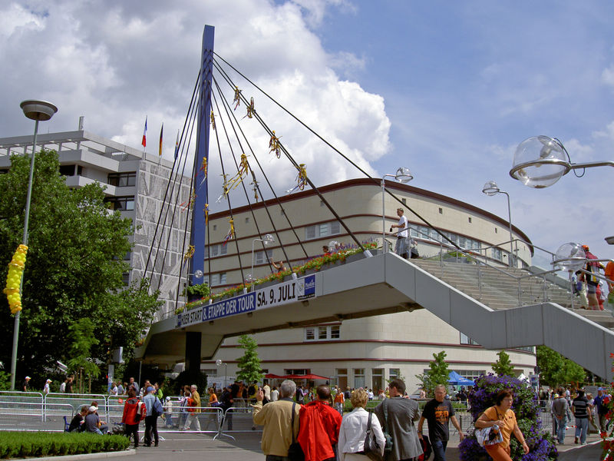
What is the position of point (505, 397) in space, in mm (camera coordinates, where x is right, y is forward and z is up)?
(2527, 7848, -2127)

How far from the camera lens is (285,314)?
84.8 ft

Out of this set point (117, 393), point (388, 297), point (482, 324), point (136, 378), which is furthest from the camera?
point (136, 378)

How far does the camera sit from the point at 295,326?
1156 inches

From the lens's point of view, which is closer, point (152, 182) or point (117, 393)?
point (117, 393)

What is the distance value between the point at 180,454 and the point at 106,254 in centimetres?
2045

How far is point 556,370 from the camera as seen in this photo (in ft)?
208

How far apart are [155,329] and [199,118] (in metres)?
12.1

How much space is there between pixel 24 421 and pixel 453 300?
11679 mm

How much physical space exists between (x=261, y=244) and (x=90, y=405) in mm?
38681

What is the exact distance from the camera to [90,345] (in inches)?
1121

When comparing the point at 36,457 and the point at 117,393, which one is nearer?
the point at 36,457

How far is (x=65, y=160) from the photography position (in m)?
61.6

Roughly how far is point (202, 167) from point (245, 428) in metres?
17.7

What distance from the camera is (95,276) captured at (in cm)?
3172

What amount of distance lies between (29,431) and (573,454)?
42.4 ft

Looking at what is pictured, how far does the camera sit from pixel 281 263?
954 inches

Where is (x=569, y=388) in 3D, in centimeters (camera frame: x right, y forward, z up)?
(2752, 6450, -1651)

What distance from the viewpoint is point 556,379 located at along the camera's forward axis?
6294cm

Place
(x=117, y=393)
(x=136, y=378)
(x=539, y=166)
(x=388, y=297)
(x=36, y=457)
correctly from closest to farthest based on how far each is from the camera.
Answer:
1. (x=539, y=166)
2. (x=36, y=457)
3. (x=388, y=297)
4. (x=117, y=393)
5. (x=136, y=378)

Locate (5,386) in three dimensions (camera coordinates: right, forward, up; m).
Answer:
(-11.81, 24.16, -6.09)

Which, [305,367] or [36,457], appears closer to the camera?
[36,457]

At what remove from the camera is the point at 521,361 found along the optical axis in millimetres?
51469
